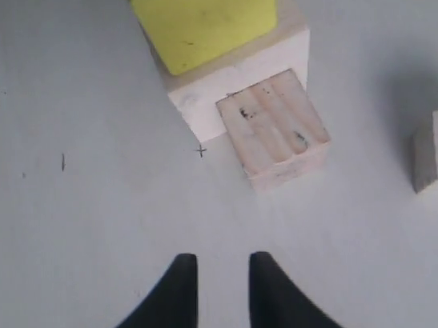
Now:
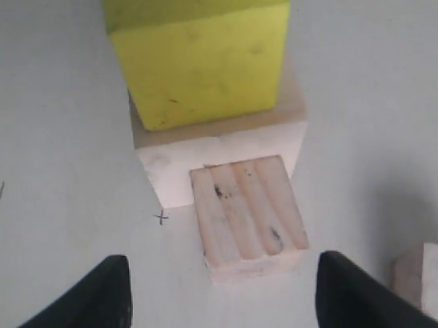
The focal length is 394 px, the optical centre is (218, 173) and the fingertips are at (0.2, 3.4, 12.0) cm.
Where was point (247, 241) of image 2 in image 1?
[277, 147]
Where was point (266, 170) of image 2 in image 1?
[281, 84]
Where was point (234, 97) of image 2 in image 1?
[239, 26]
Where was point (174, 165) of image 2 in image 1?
[202, 100]
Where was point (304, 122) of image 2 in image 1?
[306, 30]
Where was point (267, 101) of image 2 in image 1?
[269, 21]
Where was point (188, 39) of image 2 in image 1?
out of view
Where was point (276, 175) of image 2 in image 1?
[291, 86]
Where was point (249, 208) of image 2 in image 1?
[273, 120]
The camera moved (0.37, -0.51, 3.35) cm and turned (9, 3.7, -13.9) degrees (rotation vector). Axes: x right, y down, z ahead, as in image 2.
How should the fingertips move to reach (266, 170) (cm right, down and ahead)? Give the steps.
Same point in image 1: (281, 84)
Lens distortion: small
Corrected for the turn = (281, 84) rotated by (-9, -3.7, 13.9) degrees = (266, 161)
Parallax in y = 161 - 170 = -9 px, too small to triangulate
Estimated depth ~ 20.1 cm
Right of the camera = (x - centre x) * depth / focal length = (266 - 218) * 20.1 / 394 = 2.4 cm
Down from the camera = (y - centre y) * depth / focal length = (170 - 173) * 20.1 / 394 = -0.2 cm
Offset = (right, down, depth) - fingertips = (2.4, -0.2, 20.1) - (0.2, 3.4, 12.0) = (2.2, -3.6, 8.1) cm
Is that point where the fingertips would close? no
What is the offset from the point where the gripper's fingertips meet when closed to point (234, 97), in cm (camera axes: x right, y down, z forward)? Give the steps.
Same point in image 1: (239, 26)
Lens distortion: small
Corrected for the turn = (239, 26) rotated by (-9, -3.7, 13.9) degrees = (239, 99)
Parallax in x = 239 - 234 = 5 px, too small to triangulate
Estimated depth ~ 16.4 cm
Right of the camera = (x - centre x) * depth / focal length = (234 - 218) * 16.4 / 394 = 0.7 cm
Down from the camera = (y - centre y) * depth / focal length = (97 - 173) * 16.4 / 394 = -3.2 cm
Offset = (right, down, depth) - fingertips = (0.7, -3.2, 16.4) - (0.2, 3.4, 12.0) = (0.5, -6.6, 4.4) cm
Is that point where the fingertips would close? no
